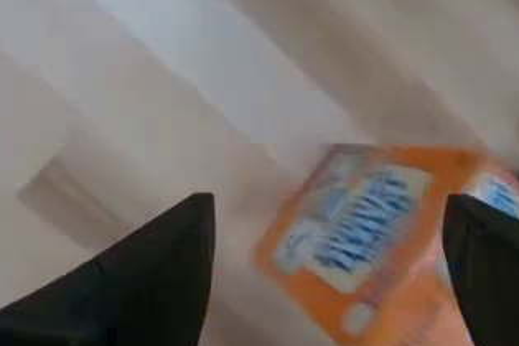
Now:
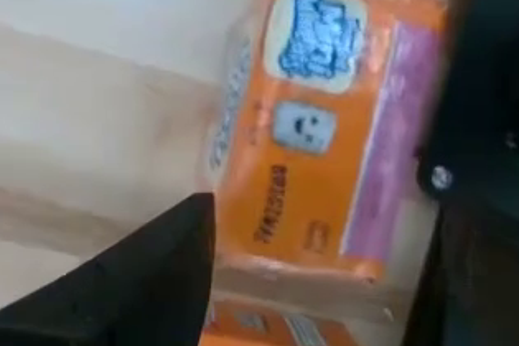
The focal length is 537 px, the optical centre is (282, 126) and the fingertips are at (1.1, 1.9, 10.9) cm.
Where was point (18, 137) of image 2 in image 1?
[125, 155]
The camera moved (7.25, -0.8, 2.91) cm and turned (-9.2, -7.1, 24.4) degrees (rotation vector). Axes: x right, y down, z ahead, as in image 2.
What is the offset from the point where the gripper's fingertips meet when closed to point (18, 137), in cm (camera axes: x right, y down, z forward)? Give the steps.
Same point in image 1: (125, 155)
Lens distortion: small
Without the rotation = (125, 155) rotated by (9.2, 7.1, -24.4) degrees = (201, 118)
Shift in x = 201 - 18 = 183 px
Pixels from centre = 201 - 282 = -81 px
Depth = (focal length × move right - pixels from centre × move ahead) / shift = (537 × 7.25 - (-81) × 2.91) / 183 = (3893.25 - (-235.71)) / 183 = 4128.96 / 183 = 22.6 cm
Right of the camera = (x - centre x) × depth / focal length = (18 - 282) × 22.6 / 537 = -11.1 cm
Down from the camera = (y - centre y) × depth / focal length = (137 - 126) × 22.6 / 537 = 0.5 cm
From the fingertips = (right, down, depth) - fingertips = (-11.1, 0.5, 22.6) - (1.1, 1.9, 10.9) = (-12.2, -1.4, 11.7) cm
Between the fingers? no
